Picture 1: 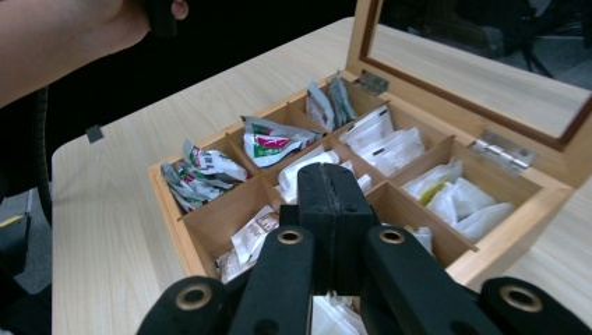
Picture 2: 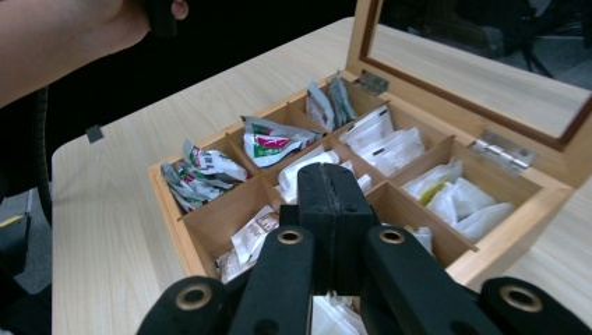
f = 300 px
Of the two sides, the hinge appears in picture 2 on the right.
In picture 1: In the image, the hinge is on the right.
